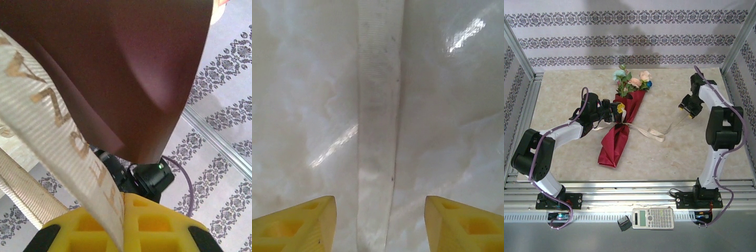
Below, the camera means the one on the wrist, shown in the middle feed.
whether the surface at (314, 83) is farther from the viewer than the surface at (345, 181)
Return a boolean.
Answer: false
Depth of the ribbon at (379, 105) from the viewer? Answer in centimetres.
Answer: 12.4 cm
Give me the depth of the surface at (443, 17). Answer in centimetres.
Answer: 10.1 cm
